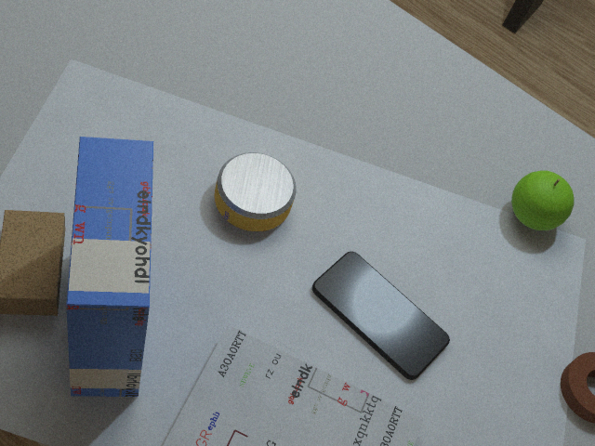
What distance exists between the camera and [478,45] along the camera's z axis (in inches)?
80.41

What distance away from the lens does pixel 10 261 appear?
2.755 feet

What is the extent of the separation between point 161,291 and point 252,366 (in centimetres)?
12.4

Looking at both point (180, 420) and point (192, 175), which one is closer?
point (180, 420)

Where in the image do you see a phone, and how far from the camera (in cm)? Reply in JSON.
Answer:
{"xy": [381, 315], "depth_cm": 91.8}

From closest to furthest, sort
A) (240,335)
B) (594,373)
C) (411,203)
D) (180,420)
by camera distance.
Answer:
(180,420) → (240,335) → (594,373) → (411,203)

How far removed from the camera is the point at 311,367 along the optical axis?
85.9 centimetres

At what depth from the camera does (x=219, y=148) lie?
1.00m

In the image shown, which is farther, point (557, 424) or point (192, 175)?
point (192, 175)

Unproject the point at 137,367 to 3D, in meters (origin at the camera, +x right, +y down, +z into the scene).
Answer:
(-0.139, 0.125, 0.770)

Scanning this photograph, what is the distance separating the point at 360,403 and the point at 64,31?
556mm

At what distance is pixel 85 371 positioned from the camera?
2.525ft

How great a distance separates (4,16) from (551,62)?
1.39 metres

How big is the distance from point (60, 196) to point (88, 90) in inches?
5.75

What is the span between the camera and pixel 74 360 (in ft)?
2.45

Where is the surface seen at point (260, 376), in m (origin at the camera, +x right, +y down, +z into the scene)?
(-0.035, 0.146, 0.843)

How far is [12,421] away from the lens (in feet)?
2.61

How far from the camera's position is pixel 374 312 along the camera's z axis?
0.92 meters
